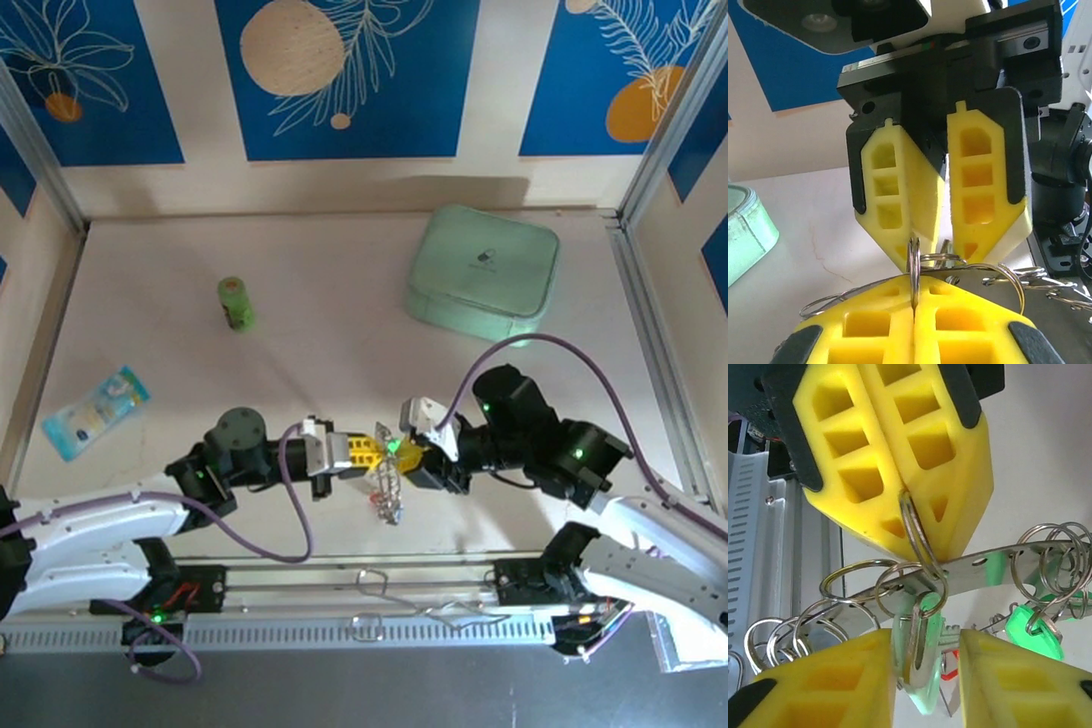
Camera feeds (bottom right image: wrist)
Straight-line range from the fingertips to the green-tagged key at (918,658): 0.005 m.
